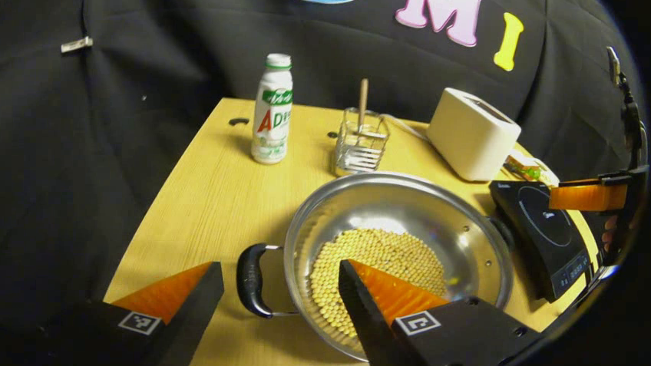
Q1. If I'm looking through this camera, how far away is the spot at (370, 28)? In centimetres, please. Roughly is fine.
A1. I'd estimate 59 cm.

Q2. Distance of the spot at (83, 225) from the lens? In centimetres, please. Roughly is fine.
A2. Depth: 44 cm.

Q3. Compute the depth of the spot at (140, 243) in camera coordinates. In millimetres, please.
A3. About 217 mm.

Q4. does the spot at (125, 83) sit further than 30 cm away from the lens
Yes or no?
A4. yes

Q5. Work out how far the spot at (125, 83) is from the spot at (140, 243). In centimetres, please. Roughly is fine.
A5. approx 56 cm

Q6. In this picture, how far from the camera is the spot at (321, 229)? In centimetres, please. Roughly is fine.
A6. About 29 cm.

